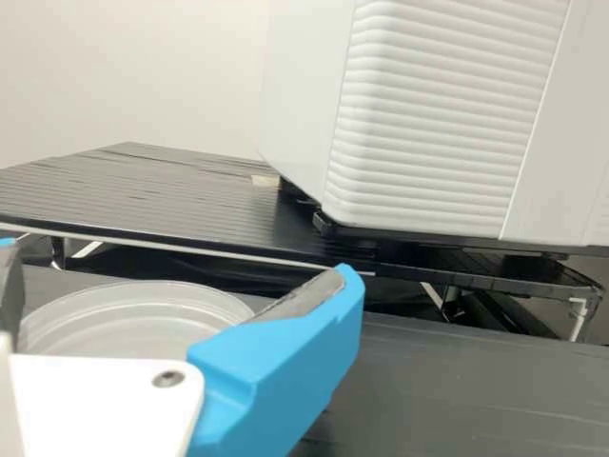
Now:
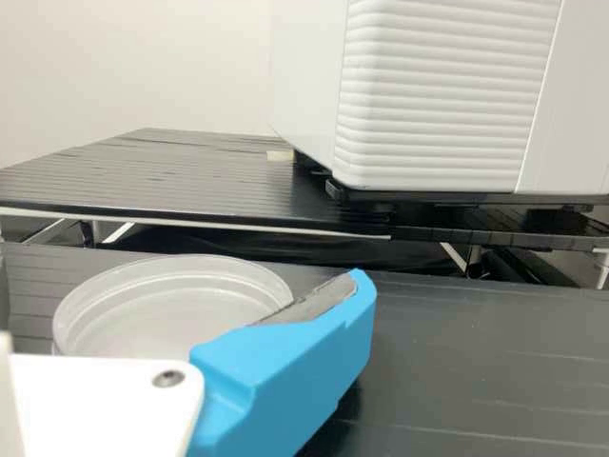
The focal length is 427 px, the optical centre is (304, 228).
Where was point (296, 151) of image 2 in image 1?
[282, 178]
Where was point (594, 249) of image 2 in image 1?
[570, 299]
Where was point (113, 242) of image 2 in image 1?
[84, 257]
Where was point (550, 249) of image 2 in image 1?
[528, 296]
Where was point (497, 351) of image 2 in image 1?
[484, 407]
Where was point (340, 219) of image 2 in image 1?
[324, 252]
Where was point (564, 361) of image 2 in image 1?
[550, 420]
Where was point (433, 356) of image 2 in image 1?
[420, 410]
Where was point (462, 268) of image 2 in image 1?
[438, 306]
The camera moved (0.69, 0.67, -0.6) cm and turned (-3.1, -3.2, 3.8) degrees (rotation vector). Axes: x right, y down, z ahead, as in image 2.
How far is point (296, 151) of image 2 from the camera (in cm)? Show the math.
In image 1: (282, 178)
Lens distortion: small
With the camera's turn undone = (282, 178) rotated by (3.1, 3.2, -3.8) degrees = (302, 155)
Disparity in x = 302 - 296 = 6 px, too small to triangulate
Depth by eye ≈ 57.9 cm
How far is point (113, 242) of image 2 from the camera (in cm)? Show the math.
In image 1: (84, 257)
Lens distortion: small
With the camera's turn undone = (84, 257) rotated by (3.1, 3.2, -3.8) degrees = (116, 247)
Disparity in y = 247 - 242 = 5 px, too small to triangulate
Depth by eye ≈ 65.9 cm
